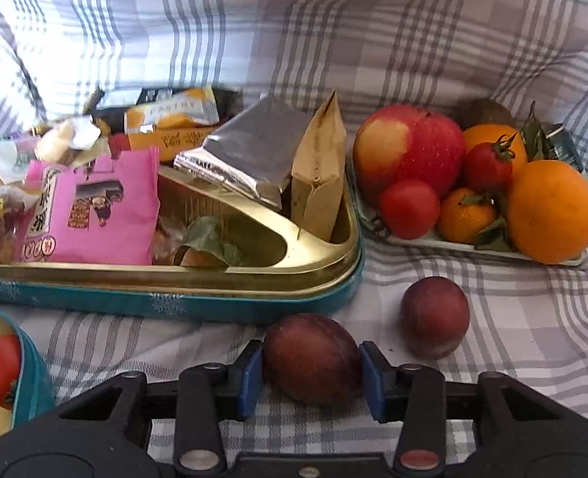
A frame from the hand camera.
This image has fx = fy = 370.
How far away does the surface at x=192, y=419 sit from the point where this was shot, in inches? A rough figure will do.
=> It's 3 in away.
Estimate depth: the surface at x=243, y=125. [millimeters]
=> About 235 mm.
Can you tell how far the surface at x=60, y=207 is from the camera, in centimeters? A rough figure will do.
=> Estimated at 17 cm.
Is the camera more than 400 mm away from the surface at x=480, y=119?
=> Nope
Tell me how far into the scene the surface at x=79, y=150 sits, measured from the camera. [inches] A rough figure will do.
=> Maybe 9 in.
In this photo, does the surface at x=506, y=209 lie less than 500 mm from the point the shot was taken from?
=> Yep
